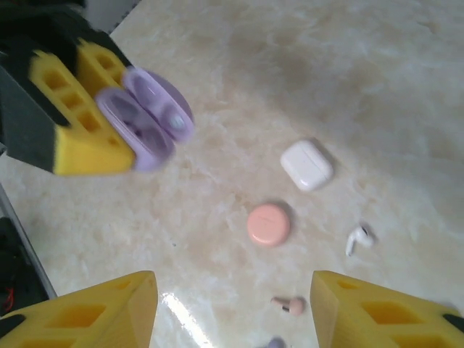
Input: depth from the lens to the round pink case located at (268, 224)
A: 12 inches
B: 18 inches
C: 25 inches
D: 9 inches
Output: A
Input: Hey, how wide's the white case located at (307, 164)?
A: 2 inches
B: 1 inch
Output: A
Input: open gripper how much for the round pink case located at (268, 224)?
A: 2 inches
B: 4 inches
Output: A
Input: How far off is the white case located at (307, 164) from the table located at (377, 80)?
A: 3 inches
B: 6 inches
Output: B
